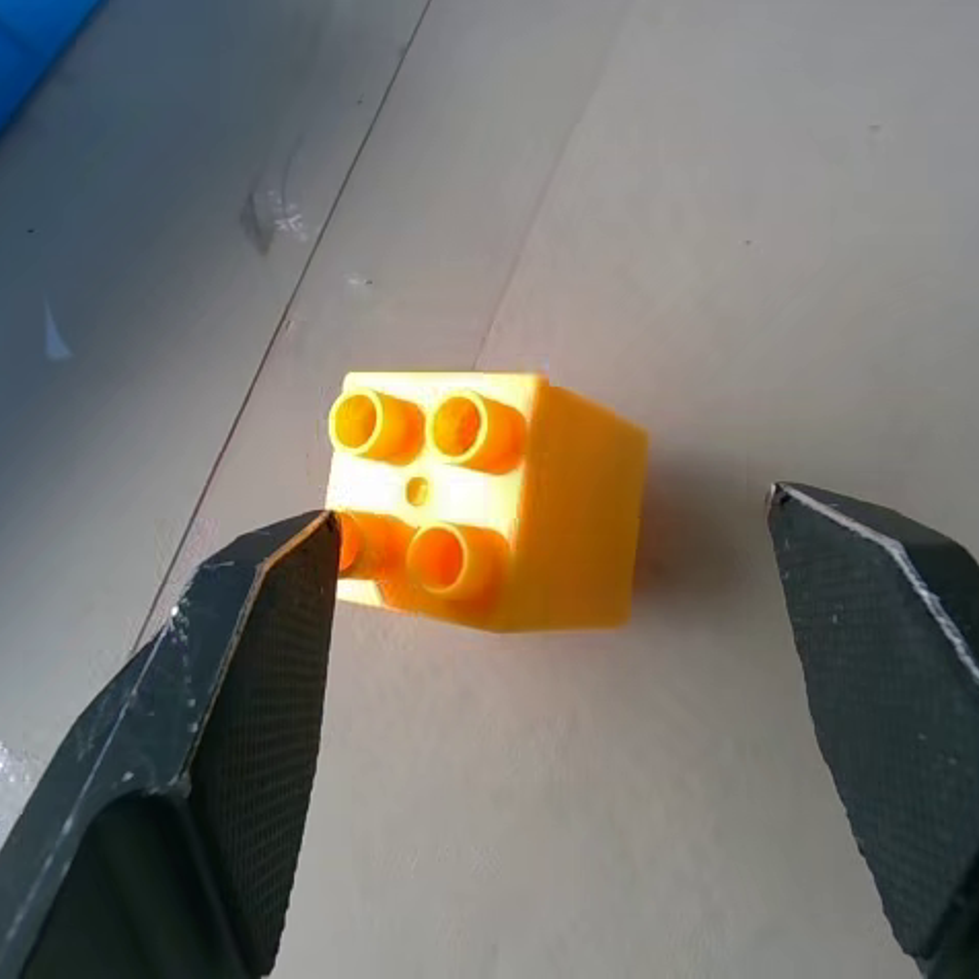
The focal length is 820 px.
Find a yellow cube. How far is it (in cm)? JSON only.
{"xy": [486, 490], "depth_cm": 10.1}
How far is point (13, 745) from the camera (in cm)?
14.1
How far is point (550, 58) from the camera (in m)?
0.14
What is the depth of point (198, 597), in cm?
7.3
